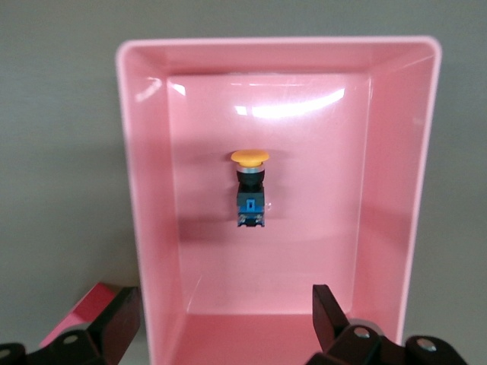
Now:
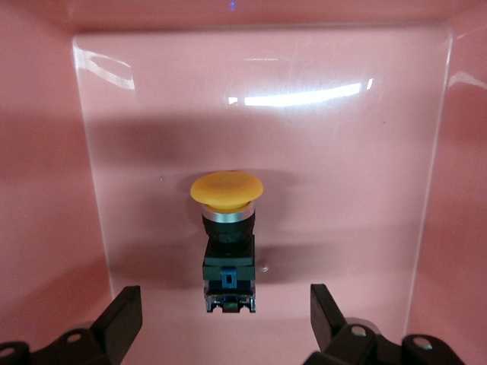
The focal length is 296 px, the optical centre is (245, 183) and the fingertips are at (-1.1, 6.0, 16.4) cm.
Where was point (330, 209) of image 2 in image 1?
[306, 173]
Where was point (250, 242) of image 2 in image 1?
[262, 188]
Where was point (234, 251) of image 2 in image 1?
[254, 190]
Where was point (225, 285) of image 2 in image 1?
[248, 209]
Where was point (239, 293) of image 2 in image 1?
[255, 214]
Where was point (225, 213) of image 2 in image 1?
[249, 167]
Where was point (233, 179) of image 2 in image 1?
[252, 152]
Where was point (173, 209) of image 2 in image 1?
[218, 173]
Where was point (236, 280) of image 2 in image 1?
[254, 206]
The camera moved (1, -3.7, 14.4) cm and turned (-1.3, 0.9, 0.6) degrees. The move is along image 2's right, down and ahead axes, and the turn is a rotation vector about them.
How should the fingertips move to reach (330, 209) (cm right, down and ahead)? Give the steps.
Match in image 1: (306, 173)
Lens distortion: small
Without the rotation = (306, 173) rotated by (1.3, -0.9, -0.6) degrees = (301, 166)
Parallax in y = 166 - 209 = -43 px
Pixels from centre = 166 - 183 = -17 px
Depth = (focal length × move down - pixels from centre × move ahead) / parallax = (296 × (-3.7) - (-17) × 14.4) / (-43) = (-1095.2 - (-244.8)) / (-43) = -850.4 / (-43) = 19.8 cm
Right of the camera = (x - centre x) × depth / focal length = (330 - 245) × 19.8 / 296 = 5.7 cm
Down from the camera = (y - centre y) × depth / focal length = (209 - 183) × 19.8 / 296 = 1.7 cm
From the fingertips = (right, down, depth) - fingertips = (5.7, 1.7, 19.8) - (-1.1, 6.0, 16.4) = (6.8, -4.3, 3.4) cm
Between the fingers? no
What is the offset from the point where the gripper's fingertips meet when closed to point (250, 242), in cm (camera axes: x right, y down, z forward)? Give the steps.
Match in image 1: (262, 188)
Lens distortion: small
Without the rotation = (262, 188) rotated by (1.3, -0.9, -0.6) degrees = (257, 181)
Parallax in y = 181 - 242 = -61 px
Pixels from centre = 181 - 183 = -2 px
Depth = (focal length × move down - pixels from centre × move ahead) / parallax = (296 × (-3.7) - (-2) × 14.4) / (-61) = (-1095.2 - (-28.8)) / (-61) = -1066.4 / (-61) = 17.5 cm
Right of the camera = (x - centre x) × depth / focal length = (250 - 245) × 17.5 / 296 = 0.3 cm
Down from the camera = (y - centre y) × depth / focal length = (242 - 183) × 17.5 / 296 = 3.5 cm
From the fingertips = (right, down, depth) - fingertips = (0.3, 3.5, 17.5) - (-1.1, 6.0, 16.4) = (1.4, -2.5, 1.1) cm
Between the fingers? no
